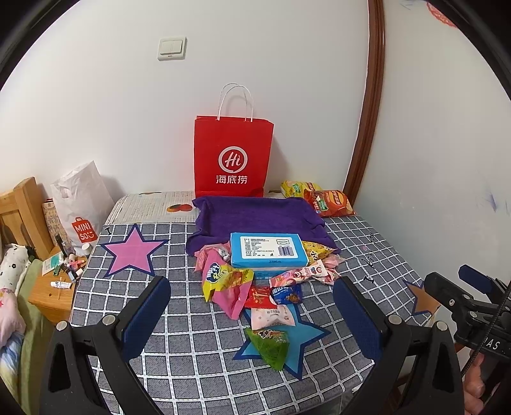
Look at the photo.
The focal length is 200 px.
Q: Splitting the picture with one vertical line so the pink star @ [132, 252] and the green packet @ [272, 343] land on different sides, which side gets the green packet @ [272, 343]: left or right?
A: right
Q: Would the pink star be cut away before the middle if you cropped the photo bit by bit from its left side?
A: yes
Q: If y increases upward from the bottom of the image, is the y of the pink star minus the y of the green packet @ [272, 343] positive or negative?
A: positive
